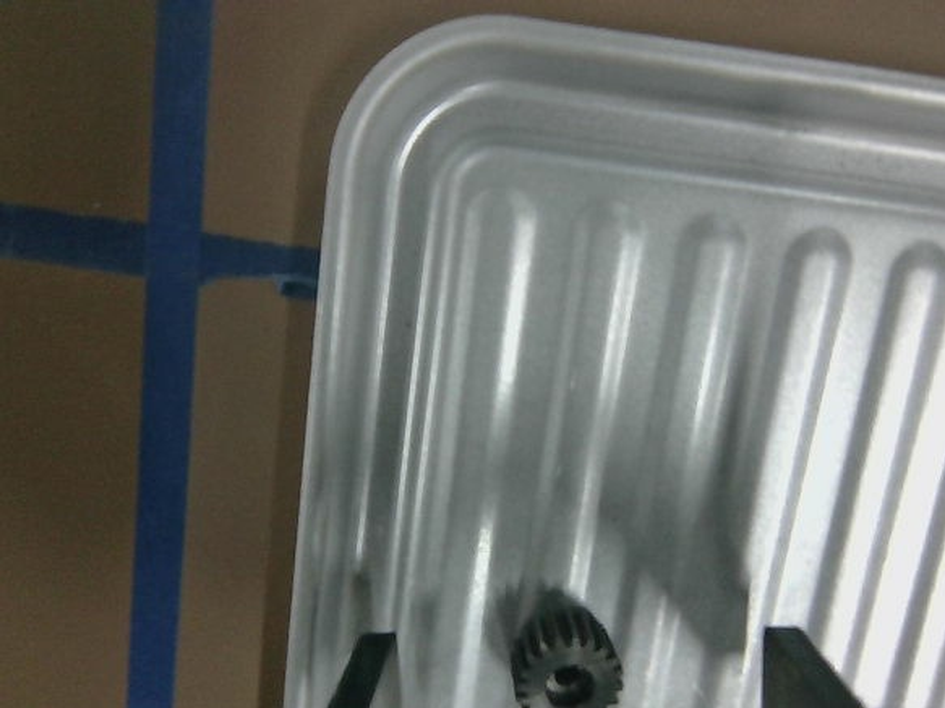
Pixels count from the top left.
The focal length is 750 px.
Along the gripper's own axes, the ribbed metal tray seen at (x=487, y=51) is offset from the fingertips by 1.8 centimeters left, 11.8 centimeters up and 2.1 centimeters back.
